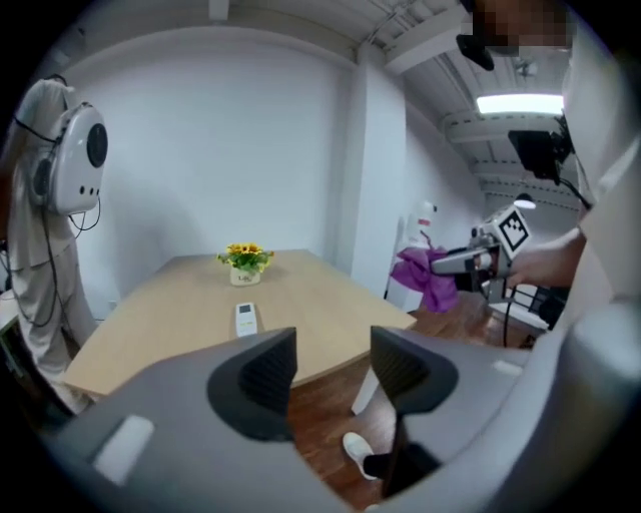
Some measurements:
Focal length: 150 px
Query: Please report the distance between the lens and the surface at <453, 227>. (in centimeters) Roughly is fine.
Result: The depth is 224 cm.
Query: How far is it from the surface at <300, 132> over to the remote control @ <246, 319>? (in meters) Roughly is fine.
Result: Somewhere around 1.22 m.
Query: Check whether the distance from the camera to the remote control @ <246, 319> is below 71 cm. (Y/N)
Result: Y
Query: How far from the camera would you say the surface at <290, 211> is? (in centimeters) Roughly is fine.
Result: It's about 107 cm away.
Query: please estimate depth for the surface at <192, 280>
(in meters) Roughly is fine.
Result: Its depth is about 0.54 m.
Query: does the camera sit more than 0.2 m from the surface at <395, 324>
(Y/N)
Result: Y
